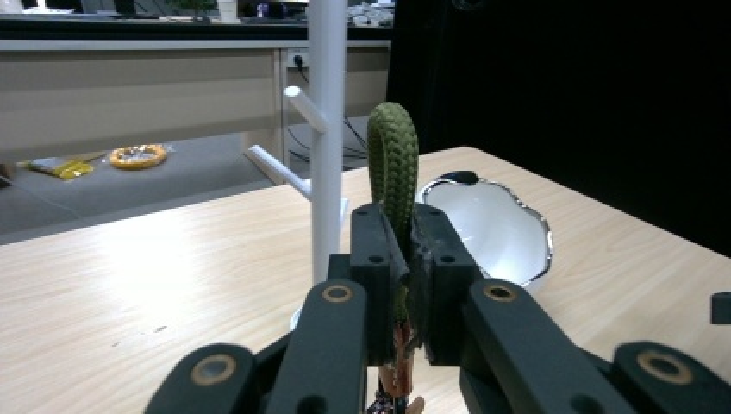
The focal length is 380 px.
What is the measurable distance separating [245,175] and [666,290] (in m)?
1.871

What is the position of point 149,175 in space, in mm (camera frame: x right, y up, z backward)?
(-1109, 165, -1907)

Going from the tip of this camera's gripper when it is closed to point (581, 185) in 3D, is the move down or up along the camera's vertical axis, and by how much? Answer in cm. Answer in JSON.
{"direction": "up", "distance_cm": 7.1}

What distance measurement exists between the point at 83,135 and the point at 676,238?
1.665 metres

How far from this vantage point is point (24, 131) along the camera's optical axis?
1222 millimetres

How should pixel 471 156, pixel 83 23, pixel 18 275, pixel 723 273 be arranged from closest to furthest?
1. pixel 18 275
2. pixel 723 273
3. pixel 471 156
4. pixel 83 23

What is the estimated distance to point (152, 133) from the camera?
56.72 inches

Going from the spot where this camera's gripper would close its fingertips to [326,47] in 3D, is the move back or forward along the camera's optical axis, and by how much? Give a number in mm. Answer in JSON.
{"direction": "forward", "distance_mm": 83}

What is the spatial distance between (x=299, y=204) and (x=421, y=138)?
108.0 centimetres

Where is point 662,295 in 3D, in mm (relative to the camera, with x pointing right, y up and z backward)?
(318, -95, -397)

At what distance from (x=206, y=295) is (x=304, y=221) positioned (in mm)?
159

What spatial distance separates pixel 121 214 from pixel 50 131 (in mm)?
432

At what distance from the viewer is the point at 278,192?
0.539 m

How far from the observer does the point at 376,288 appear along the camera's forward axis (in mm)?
79

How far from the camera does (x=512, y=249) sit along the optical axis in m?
0.364

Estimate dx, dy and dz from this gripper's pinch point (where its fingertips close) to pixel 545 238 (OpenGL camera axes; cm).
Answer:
(15.2, -2.1, -22.1)

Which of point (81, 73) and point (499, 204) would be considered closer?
point (499, 204)

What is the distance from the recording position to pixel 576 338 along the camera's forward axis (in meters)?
0.337

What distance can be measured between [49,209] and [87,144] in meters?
0.479

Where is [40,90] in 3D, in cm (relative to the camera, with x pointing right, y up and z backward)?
(-104.4, 37.5, -119.2)

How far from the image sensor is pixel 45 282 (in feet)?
1.155

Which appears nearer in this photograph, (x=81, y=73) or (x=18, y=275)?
(x=18, y=275)

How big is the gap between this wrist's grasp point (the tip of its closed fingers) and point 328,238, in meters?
0.150

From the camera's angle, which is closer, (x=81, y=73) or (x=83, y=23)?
(x=83, y=23)

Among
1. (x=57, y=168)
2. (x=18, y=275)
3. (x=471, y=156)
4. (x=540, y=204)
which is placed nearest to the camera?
(x=18, y=275)

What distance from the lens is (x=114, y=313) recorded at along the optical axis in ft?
1.067

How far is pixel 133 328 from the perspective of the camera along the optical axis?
1.024ft
